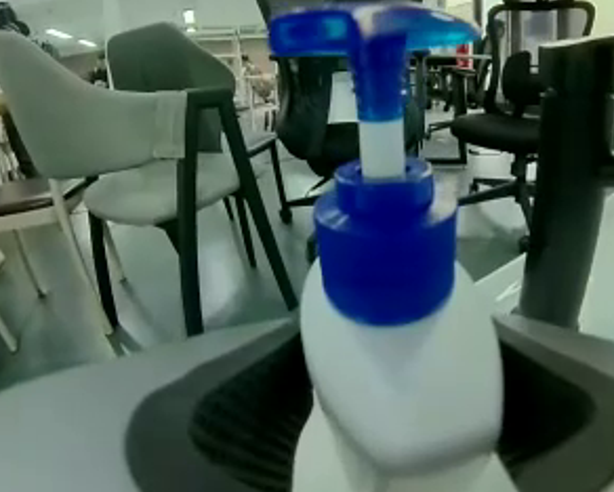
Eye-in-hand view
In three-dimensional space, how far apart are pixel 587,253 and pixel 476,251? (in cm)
104.0cm

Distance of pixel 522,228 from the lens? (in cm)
112.6cm

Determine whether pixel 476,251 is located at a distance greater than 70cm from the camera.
Yes

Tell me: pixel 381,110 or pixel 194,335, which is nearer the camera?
Pixel 381,110

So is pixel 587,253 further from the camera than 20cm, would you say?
No

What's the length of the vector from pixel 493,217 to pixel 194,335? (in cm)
121.8cm

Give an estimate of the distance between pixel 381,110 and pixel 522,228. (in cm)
137.8cm

